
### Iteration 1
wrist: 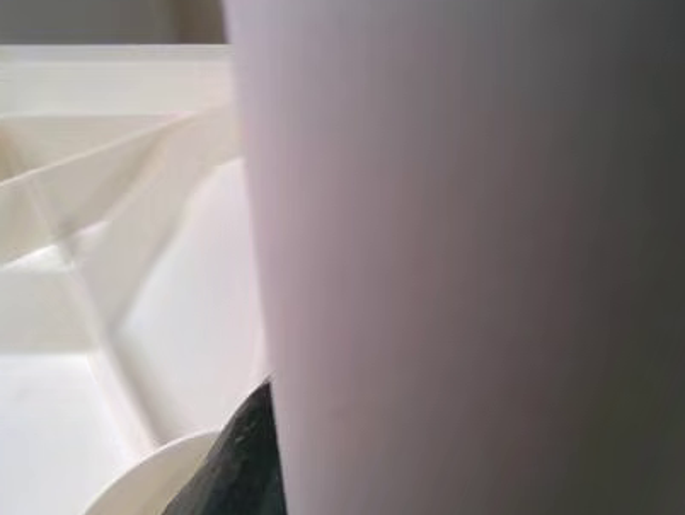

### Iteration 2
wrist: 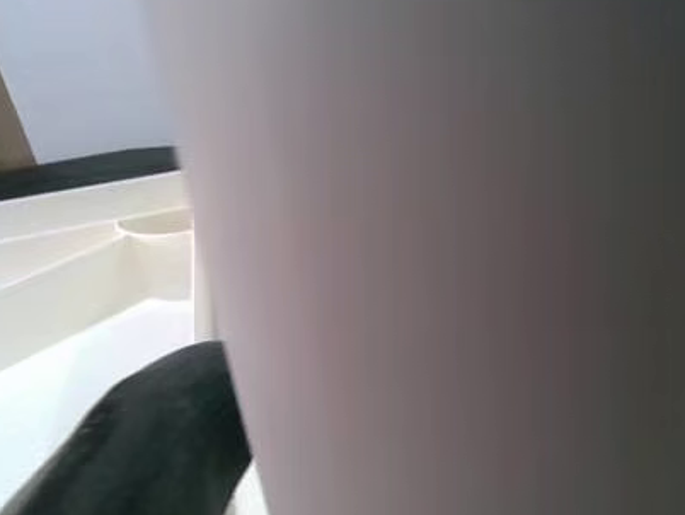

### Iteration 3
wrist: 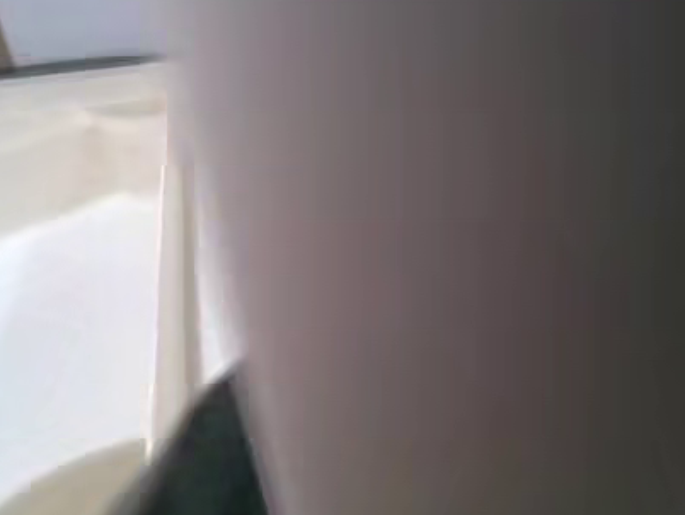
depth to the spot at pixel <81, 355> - 19 cm
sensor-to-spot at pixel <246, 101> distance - 5 cm
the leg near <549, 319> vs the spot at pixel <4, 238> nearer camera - the leg near <549, 319>
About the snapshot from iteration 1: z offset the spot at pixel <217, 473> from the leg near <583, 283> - 2 cm
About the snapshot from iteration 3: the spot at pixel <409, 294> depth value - 5 cm
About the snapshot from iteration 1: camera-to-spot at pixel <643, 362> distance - 4 cm
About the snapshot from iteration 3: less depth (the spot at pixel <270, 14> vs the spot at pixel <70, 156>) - the spot at pixel <270, 14>
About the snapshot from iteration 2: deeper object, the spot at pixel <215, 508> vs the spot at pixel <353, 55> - the spot at pixel <215, 508>
